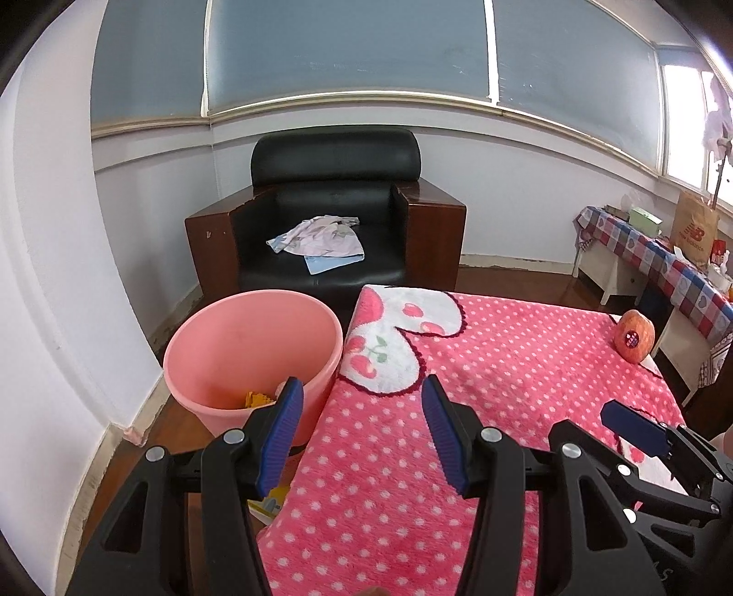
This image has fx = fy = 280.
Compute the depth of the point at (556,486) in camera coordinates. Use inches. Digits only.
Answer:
2.2
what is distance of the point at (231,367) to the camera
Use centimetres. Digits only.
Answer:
40.7
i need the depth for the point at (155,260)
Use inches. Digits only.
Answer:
39.8
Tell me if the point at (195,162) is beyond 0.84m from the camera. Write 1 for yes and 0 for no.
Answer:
1
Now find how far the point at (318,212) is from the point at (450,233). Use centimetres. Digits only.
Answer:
65.0
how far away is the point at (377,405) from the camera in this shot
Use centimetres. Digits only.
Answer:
27.8
